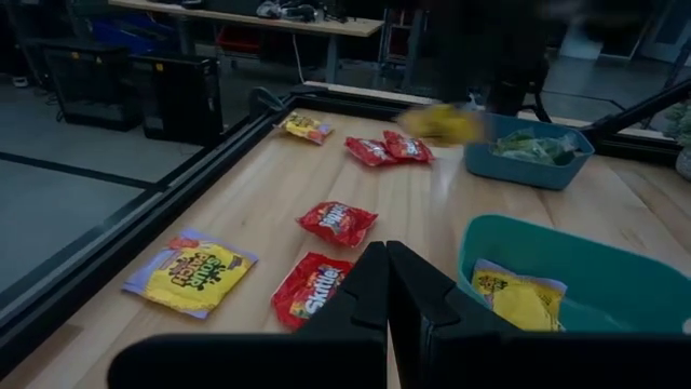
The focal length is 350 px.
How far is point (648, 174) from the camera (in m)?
0.53
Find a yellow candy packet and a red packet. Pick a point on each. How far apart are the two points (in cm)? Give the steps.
Yellow candy packet: pixel (186, 280), depth ≈ 26.5 cm
Red packet: pixel (337, 222), depth ≈ 32.8 cm
Gap across the image ≈ 12.0 cm
Depth gap = 32.8 − 26.5 = 6.3 cm
Distance = √(gap across the image² + depth gap²) = √(12.0² + 6.3²) = 13.6 cm
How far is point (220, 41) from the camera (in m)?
3.27
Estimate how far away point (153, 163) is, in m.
2.06
